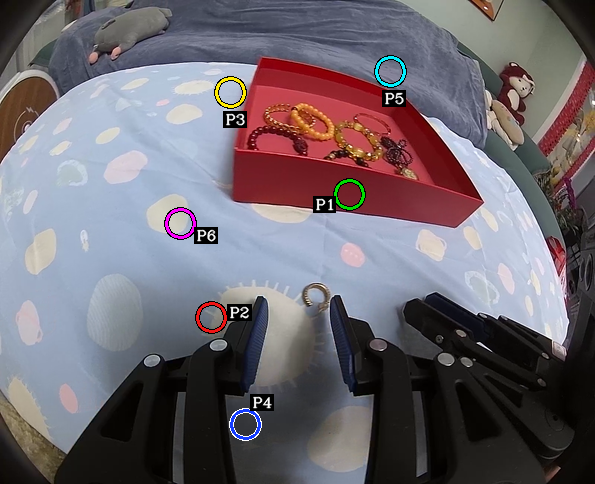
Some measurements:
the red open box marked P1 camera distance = 16.6 cm
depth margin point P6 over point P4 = 5.2 cm
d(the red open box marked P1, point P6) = 12.5 cm
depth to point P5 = 80.4 cm
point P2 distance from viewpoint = 12.0 cm
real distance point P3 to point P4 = 35.7 cm
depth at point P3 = 26.1 cm
